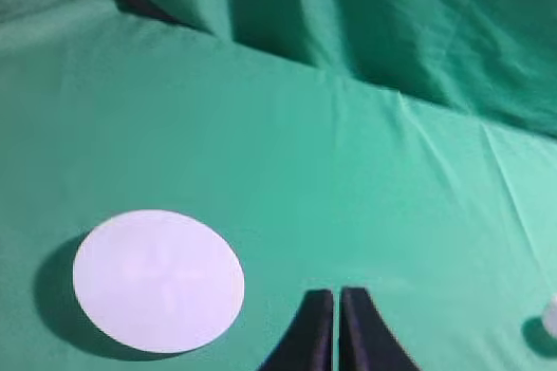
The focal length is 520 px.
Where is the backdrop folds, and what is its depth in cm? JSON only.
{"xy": [437, 30], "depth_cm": 69.9}
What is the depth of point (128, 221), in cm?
39.1
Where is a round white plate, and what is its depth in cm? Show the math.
Pixel: (159, 279)
Endpoints: (72, 281), (243, 281)
Apparent size = 243 − 72 = 171 px
Physical size ≈ 11.5 cm
Distance = focal length × physical size ÷ apparent size = 520 × 11.5 ÷ 171 = 35.0 cm
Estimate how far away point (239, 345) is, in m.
0.36
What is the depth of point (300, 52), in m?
0.71
